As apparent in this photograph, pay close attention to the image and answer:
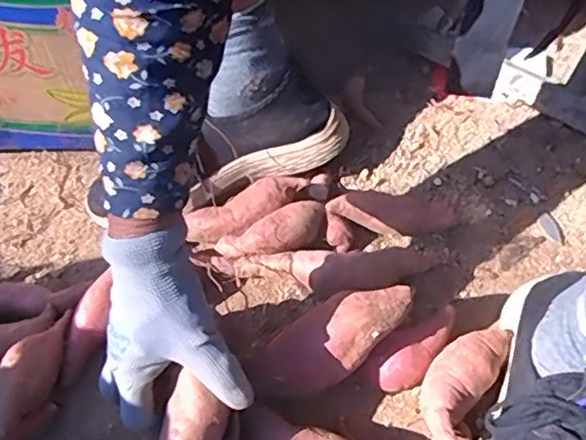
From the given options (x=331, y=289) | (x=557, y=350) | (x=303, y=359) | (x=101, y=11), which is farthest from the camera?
(x=331, y=289)

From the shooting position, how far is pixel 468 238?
0.54 meters

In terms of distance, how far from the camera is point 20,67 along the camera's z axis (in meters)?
0.53

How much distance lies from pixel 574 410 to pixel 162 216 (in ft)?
0.88

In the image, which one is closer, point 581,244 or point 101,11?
point 101,11

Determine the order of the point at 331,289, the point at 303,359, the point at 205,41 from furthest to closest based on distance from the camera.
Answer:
1. the point at 331,289
2. the point at 303,359
3. the point at 205,41

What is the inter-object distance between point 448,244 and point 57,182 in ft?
1.27

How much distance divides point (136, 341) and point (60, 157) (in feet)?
1.16

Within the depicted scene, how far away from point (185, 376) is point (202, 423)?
0.03m

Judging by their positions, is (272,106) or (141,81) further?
(272,106)

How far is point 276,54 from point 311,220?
0.472 feet

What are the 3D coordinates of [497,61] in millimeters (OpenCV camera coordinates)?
(125, -96, 389)

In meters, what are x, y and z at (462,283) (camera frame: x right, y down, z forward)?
(0.141, 0.054, 0.515)

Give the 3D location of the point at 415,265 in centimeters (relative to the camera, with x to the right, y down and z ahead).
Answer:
(10.2, 3.8, 51.4)

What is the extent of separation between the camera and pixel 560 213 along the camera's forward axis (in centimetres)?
55.3

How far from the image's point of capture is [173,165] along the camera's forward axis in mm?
327

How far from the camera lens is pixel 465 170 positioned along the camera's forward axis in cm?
58.4

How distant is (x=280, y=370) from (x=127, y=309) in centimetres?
12.8

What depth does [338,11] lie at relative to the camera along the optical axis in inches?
27.86

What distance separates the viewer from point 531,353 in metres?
0.40

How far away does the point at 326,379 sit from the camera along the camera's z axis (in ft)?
1.38

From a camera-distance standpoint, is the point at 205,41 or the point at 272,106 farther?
the point at 272,106

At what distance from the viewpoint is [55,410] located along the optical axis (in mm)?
436
